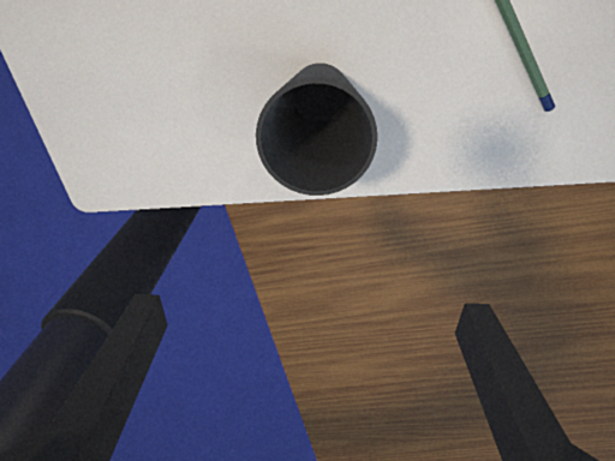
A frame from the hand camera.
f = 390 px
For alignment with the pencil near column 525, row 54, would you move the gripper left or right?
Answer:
For the pencil near column 525, row 54, it's right.
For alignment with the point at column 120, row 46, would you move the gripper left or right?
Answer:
For the point at column 120, row 46, it's left.
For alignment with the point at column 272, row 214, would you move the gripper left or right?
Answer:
For the point at column 272, row 214, it's left.
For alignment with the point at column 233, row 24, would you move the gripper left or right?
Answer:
For the point at column 233, row 24, it's left.
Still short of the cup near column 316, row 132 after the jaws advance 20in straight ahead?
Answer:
no
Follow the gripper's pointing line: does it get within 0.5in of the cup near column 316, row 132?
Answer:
no
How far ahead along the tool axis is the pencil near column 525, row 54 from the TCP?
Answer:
9.4in more.
